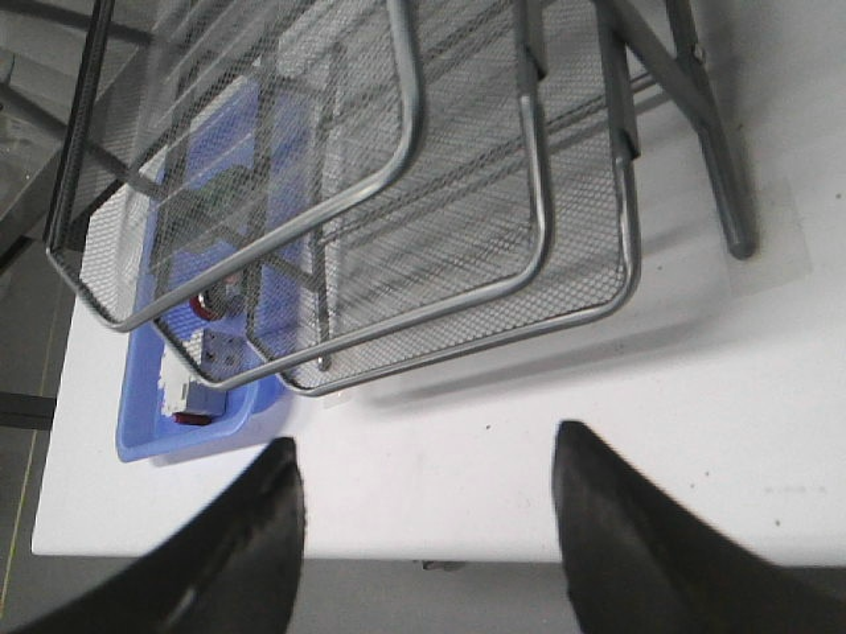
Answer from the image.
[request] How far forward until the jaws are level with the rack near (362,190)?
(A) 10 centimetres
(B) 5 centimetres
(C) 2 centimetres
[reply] A
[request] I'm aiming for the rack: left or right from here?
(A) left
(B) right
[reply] A
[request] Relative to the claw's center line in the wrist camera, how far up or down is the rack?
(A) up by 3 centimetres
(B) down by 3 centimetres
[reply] A
